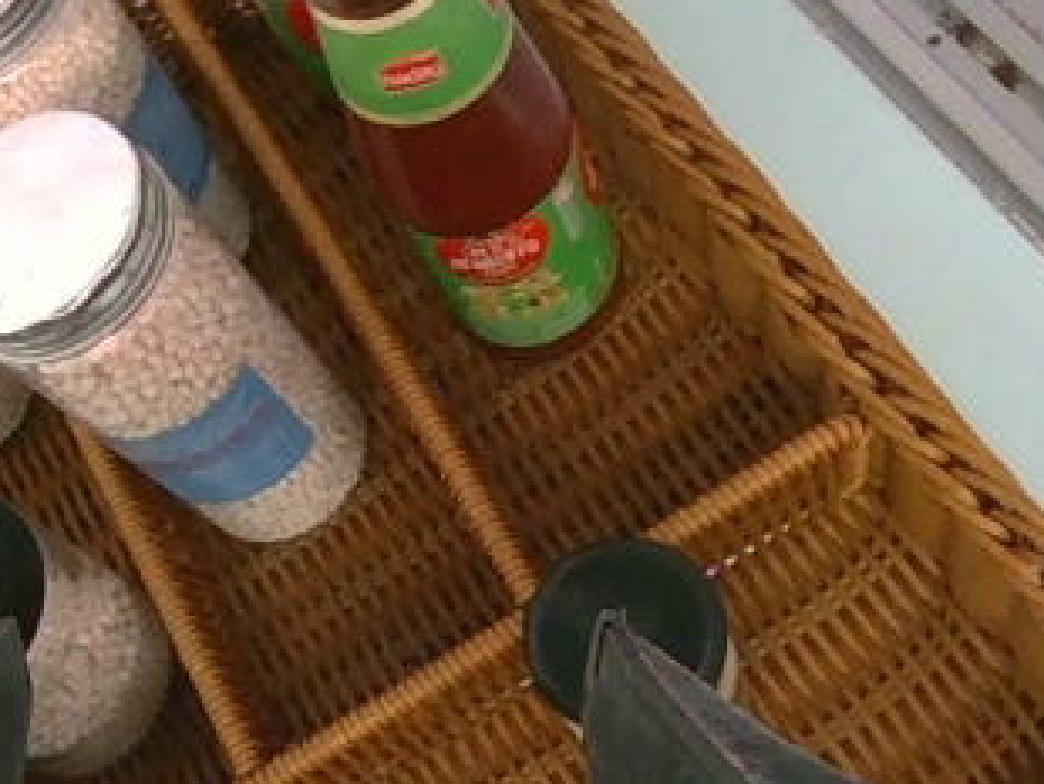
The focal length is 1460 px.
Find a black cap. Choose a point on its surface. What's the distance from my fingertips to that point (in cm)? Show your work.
Where the fingertips would meet: pixel (298, 666), depth ≈ 14.9 cm
Black cap: pixel (624, 577), depth ≈ 29.6 cm
Ahead = object depth - fingertip depth = 29.6 - 14.9 = 14.7 cm
Right of the fingertips ≈ 6.5 cm
Down from the fingertips ≈ -0.2 cm
Total distance = √(ahead² + right² + down²) = √(14.7² + 6.5² + (-0.2)²) = 16.1 cm
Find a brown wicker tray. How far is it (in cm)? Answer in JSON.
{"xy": [358, 762], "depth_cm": 37.8}
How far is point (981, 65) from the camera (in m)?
0.479
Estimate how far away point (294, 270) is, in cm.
47.8
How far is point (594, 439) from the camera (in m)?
0.421
